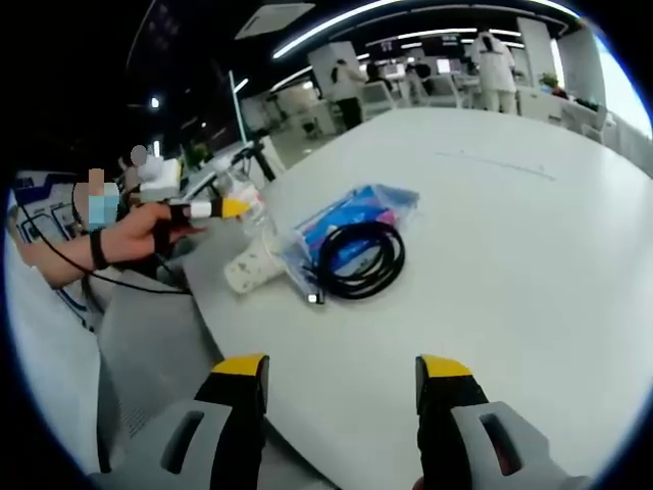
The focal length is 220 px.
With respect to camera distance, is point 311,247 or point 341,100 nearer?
point 311,247

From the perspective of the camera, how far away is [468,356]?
151 mm

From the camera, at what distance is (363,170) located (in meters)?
0.47

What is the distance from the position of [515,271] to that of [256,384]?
264mm

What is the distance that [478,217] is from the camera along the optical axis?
257 mm

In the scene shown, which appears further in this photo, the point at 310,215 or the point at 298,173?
the point at 298,173

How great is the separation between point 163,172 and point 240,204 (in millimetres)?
139

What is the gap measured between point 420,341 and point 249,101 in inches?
205.19

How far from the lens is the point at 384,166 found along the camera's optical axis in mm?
452

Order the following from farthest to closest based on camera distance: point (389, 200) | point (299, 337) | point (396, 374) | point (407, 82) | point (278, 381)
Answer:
1. point (407, 82)
2. point (389, 200)
3. point (299, 337)
4. point (278, 381)
5. point (396, 374)

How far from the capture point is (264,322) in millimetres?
259

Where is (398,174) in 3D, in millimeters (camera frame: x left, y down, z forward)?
(-126, -164, 409)

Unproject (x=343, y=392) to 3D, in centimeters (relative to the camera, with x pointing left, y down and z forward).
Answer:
(-0.6, 12.7, 16.9)

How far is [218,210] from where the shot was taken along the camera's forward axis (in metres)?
0.28

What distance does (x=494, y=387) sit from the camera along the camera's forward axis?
0.12 meters

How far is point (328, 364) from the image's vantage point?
194 mm

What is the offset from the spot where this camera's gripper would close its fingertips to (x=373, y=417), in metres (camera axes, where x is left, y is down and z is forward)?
(-0.020, 0.084, 0.017)

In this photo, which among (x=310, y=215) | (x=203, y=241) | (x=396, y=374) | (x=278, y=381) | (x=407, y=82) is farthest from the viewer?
(x=407, y=82)

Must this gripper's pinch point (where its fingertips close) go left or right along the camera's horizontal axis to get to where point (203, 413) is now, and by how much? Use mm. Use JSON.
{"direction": "left", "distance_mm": 58}

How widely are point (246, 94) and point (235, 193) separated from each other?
16.308 feet

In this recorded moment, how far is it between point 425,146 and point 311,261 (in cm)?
43.7

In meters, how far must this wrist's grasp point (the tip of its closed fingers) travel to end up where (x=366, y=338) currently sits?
0.08

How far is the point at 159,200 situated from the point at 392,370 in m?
0.36

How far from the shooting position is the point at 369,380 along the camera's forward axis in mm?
171

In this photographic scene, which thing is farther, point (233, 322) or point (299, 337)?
point (233, 322)

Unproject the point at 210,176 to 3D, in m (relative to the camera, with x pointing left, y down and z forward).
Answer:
(0.337, -0.209, 0.479)

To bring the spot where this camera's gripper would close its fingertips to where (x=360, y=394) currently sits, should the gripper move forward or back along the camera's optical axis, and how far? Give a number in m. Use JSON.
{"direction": "forward", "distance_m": 0.036}
